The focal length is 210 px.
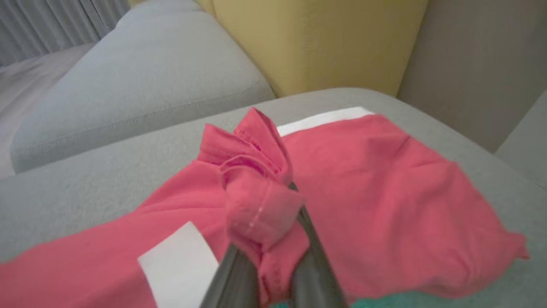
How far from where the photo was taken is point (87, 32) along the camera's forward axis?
247.2cm

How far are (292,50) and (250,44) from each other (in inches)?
11.40

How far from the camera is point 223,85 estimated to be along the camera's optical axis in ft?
1.420

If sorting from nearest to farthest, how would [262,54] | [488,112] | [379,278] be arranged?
[379,278]
[488,112]
[262,54]

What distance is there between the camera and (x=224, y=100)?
1.394 feet

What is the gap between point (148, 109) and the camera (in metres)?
0.397

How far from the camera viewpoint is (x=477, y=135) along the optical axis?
1.376 ft

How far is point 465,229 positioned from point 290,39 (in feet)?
1.411

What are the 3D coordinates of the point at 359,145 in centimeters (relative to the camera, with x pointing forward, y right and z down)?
(16.3, 6.7, -2.0)

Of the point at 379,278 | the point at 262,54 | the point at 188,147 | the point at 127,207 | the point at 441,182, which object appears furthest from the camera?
the point at 262,54

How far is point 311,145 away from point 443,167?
10.0 centimetres

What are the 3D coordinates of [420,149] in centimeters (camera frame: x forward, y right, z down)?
(17.3, 12.3, -1.8)

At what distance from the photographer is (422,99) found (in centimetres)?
50.5

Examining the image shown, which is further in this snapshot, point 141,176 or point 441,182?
point 141,176

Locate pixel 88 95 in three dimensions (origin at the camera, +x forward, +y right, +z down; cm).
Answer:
(41.7, -37.9, -15.5)

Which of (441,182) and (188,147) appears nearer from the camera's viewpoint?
(441,182)

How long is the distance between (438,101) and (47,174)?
70.4 cm

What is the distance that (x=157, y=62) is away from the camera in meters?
0.497

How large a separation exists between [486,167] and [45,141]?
653 millimetres

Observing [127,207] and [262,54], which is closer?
[127,207]

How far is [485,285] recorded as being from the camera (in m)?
0.109

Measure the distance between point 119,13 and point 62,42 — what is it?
2.593 ft

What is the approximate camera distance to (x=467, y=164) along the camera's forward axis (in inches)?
8.23
